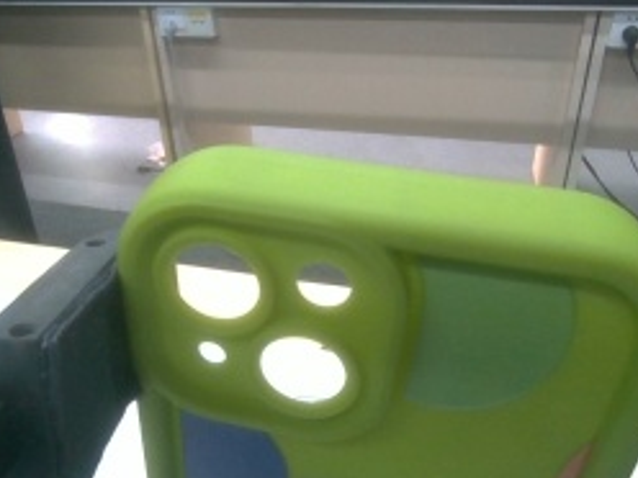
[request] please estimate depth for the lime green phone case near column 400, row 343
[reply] It's 8 cm away.
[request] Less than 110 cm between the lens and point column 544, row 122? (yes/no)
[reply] no
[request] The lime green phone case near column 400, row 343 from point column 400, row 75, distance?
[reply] Straight line: 153 cm.
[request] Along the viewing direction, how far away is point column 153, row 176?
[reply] It's 216 cm away.
